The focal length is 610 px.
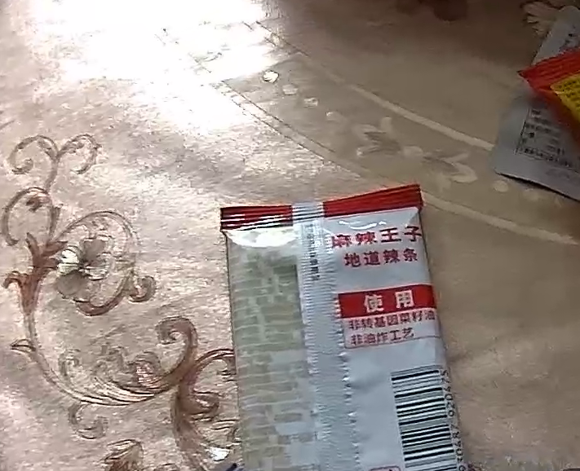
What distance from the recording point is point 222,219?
0.19 metres

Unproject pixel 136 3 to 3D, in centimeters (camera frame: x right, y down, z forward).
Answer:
(-7.1, -10.4, 25.3)

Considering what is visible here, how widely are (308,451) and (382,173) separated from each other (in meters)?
0.09

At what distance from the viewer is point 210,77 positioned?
222mm

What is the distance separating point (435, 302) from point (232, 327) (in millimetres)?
56

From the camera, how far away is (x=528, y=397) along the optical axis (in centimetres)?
15.2

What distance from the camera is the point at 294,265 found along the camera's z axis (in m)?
0.17

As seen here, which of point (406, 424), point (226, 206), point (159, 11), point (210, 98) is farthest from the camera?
point (159, 11)

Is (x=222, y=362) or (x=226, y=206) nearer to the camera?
(x=222, y=362)

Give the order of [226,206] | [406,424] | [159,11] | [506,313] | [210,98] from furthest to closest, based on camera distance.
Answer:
[159,11]
[210,98]
[226,206]
[506,313]
[406,424]

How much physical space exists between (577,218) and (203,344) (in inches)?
4.77

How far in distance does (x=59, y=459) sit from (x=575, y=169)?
0.18 meters

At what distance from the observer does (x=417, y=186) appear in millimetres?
183

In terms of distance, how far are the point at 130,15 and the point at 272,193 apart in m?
0.12

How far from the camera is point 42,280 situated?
0.615 ft

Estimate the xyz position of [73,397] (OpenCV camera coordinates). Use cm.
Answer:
(-6.5, 4.4, 16.6)

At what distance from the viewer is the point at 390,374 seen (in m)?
0.15

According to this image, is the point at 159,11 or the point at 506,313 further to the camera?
the point at 159,11

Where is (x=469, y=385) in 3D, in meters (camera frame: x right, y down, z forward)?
(0.048, 0.040, 0.155)

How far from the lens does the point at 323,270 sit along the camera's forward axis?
17.0cm

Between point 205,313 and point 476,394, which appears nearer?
point 476,394

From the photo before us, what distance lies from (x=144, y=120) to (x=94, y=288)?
66mm

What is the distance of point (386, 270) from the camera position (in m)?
0.17
